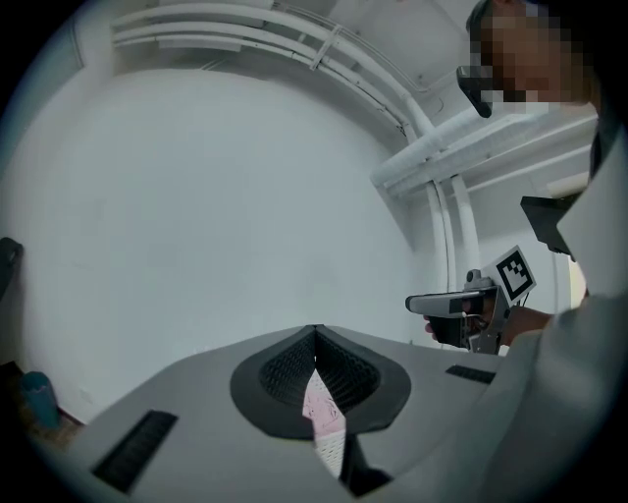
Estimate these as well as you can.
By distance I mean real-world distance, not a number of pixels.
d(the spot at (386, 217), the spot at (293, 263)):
73.4 cm
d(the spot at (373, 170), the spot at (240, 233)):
96.9 cm
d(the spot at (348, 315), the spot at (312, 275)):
27.9 cm
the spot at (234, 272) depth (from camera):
47.2 cm
